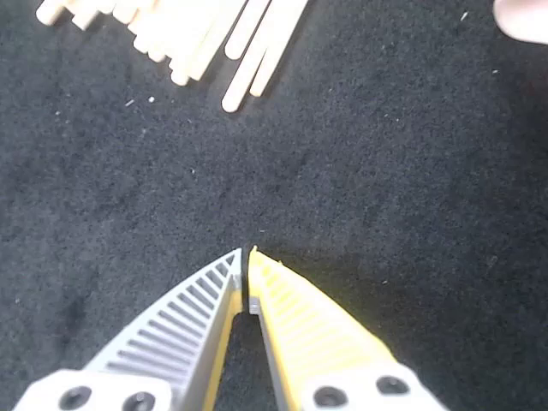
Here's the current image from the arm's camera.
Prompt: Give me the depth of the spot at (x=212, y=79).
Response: 13.7 centimetres from the camera.

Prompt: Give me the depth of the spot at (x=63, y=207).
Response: 13.6 centimetres from the camera.

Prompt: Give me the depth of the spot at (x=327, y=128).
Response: 13.5 centimetres from the camera.

